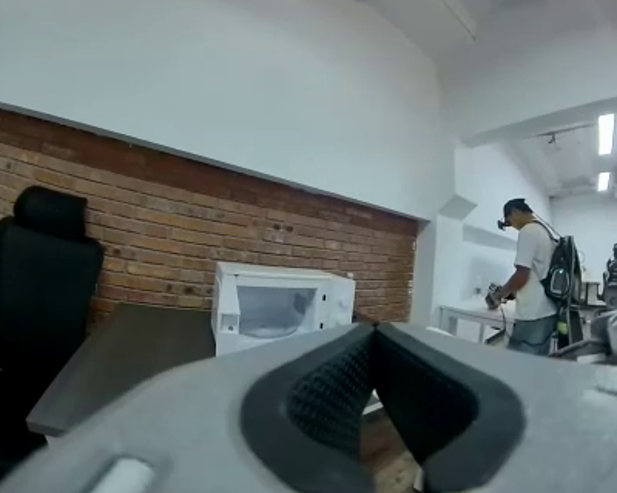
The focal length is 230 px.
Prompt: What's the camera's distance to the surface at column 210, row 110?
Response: 38.6 inches

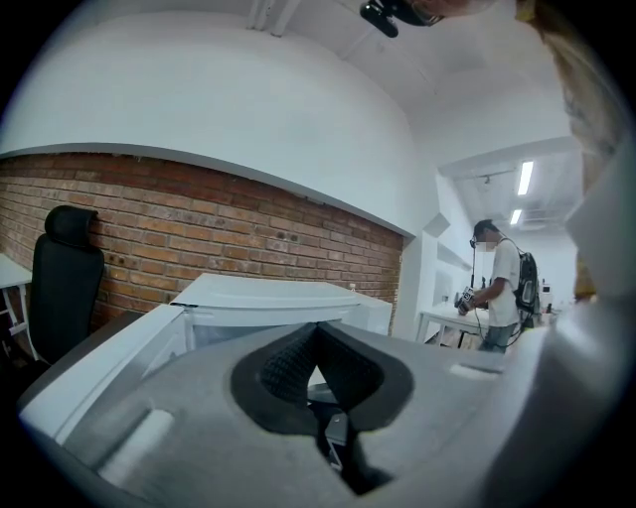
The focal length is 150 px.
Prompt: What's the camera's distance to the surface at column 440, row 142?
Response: 42.7 inches

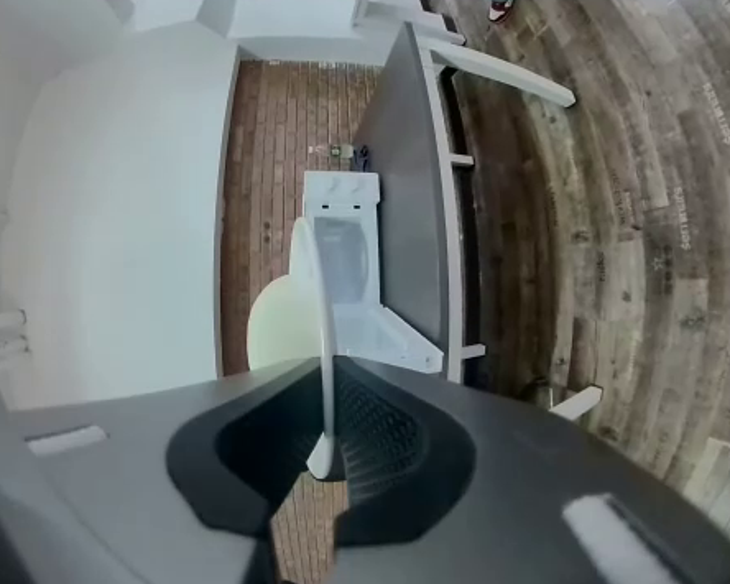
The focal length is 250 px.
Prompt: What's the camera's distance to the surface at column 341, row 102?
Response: 46.4 inches

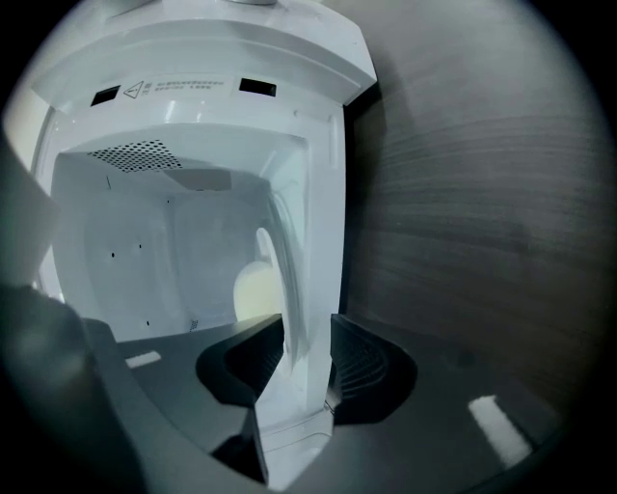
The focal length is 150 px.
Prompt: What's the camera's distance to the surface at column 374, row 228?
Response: 3.9 inches

